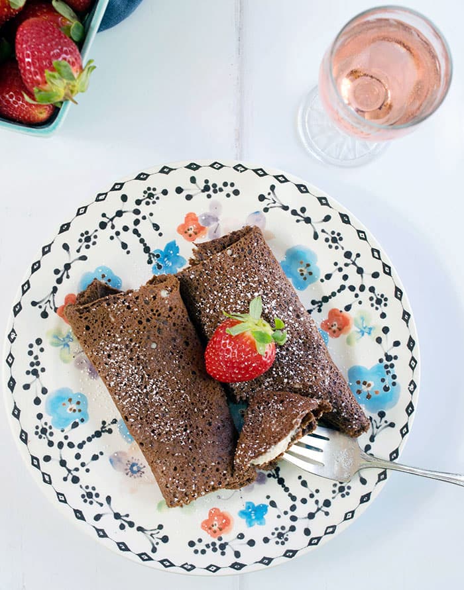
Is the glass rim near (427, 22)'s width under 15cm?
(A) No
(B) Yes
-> B
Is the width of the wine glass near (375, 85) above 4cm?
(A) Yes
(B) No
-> A
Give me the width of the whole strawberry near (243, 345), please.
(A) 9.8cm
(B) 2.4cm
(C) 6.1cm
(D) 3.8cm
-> D
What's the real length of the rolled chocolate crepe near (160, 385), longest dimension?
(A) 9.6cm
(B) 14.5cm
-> B
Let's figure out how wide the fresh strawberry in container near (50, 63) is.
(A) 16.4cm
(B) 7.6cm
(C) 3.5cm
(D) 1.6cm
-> C
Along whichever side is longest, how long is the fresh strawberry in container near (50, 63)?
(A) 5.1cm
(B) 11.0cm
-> A
